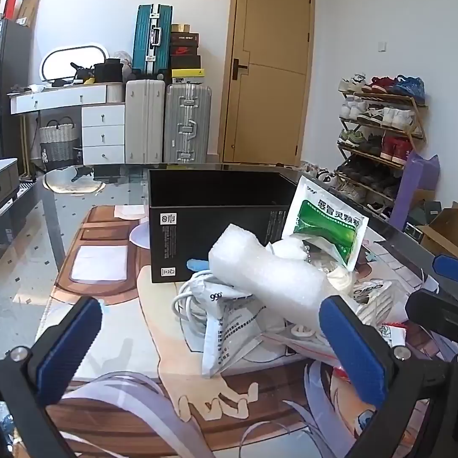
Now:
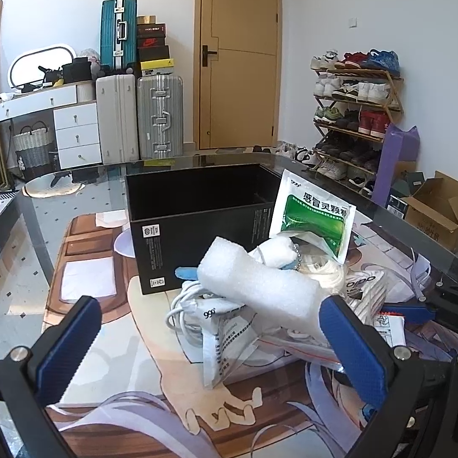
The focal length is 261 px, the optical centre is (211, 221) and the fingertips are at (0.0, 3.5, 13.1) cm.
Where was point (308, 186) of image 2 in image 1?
[324, 193]
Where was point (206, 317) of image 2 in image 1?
[212, 300]
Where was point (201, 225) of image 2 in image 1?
[216, 219]
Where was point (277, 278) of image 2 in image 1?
[286, 267]
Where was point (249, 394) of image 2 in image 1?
[246, 388]
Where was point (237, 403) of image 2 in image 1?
[232, 395]
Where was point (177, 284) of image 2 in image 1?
[187, 275]
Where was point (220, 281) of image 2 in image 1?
[230, 266]
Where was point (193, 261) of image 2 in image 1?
[205, 251]
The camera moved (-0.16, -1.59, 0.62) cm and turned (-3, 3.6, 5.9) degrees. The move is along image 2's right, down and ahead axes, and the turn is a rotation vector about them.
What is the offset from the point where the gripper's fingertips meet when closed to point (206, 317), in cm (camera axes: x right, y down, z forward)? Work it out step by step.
In image 1: (212, 300)
Lens distortion: too large to triangulate
Depth ≈ 13.4 cm
Right of the camera ≈ -0.3 cm
Down from the camera ≈ 5.2 cm
From the fingertips = (right, down, depth) - fingertips = (-0.3, 5.2, 13.4) - (0.0, 3.5, 13.1) = (-0.3, 1.7, 0.3) cm
Is that point where the fingertips would close? maybe
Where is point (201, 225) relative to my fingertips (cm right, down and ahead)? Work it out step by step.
In image 1: (216, 219)
Lens distortion: small
With the camera's turn undone = (216, 219) rotated by (3, -3.6, -5.9) degrees = (199, 206)
Disparity in y = 206 - 225 = -19 px
Pixels from centre = 206 - 221 = -15 px
Depth = (focal length · move down - pixels from centre · move ahead) / disparity = (261 · (-1.59) - (-15) · 0.62) / (-19) = (-414.99 - (-9.3)) / (-19) = -405.69 / (-19) = 21.4 cm
Right of the camera = (x - centre x) · depth / focal length = (201 - 211) · 21.4 / 261 = -0.8 cm
Down from the camera = (y - centre y) · depth / focal length = (225 - 221) · 21.4 / 261 = 0.3 cm
From the fingertips = (right, down, depth) - fingertips = (-0.8, 0.3, 21.4) - (0.0, 3.5, 13.1) = (-0.8, -3.2, 8.3) cm
Is that point where the fingertips would close? no
